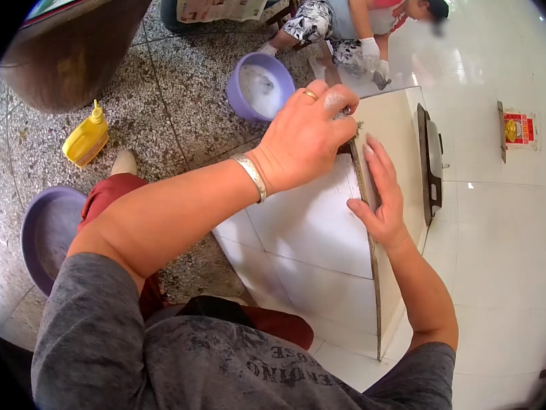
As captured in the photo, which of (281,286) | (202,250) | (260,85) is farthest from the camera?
(260,85)

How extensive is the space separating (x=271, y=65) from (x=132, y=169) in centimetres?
75.7

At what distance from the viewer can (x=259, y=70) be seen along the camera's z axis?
0.855 m

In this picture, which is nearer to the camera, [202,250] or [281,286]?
[281,286]

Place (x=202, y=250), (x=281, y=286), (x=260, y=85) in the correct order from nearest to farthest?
1. (x=281, y=286)
2. (x=202, y=250)
3. (x=260, y=85)

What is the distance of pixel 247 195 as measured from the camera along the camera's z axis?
221 millimetres

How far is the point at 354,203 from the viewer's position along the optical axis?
267mm

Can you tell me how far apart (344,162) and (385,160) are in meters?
0.064

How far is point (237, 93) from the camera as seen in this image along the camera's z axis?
74.6 centimetres

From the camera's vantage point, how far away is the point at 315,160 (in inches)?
7.87

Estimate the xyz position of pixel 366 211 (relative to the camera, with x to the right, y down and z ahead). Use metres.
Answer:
(0.129, 0.009, 0.269)

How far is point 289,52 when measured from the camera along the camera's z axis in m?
1.082

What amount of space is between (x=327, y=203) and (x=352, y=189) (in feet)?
0.183

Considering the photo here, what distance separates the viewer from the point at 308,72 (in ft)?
4.038

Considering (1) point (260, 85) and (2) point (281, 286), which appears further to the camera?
(1) point (260, 85)

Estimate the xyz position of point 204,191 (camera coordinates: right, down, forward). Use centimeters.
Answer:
(-6.8, -1.3, 20.1)

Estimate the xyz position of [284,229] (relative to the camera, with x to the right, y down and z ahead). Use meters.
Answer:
(0.027, 0.055, 0.466)

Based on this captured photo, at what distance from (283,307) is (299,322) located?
0.589 ft

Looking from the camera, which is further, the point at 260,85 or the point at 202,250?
the point at 260,85

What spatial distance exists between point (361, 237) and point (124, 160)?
2.279 feet

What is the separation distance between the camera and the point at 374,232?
27.5cm

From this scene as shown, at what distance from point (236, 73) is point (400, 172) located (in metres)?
0.710

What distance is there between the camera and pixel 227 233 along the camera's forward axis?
70.3 centimetres
